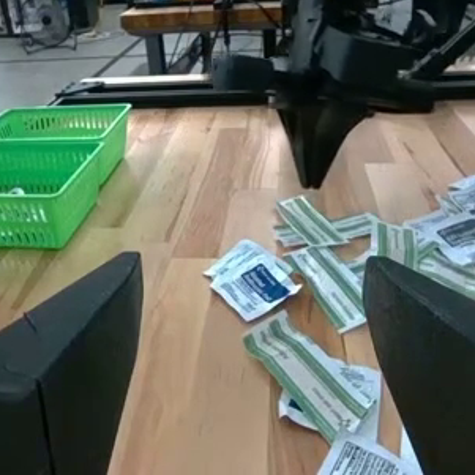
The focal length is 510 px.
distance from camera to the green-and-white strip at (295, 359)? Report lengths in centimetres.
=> 30.3 centimetres
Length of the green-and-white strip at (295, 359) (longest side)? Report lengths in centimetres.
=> 8.5 centimetres
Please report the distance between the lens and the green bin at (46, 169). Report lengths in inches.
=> 20.5 inches
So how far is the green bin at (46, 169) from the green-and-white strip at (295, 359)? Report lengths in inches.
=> 13.1 inches
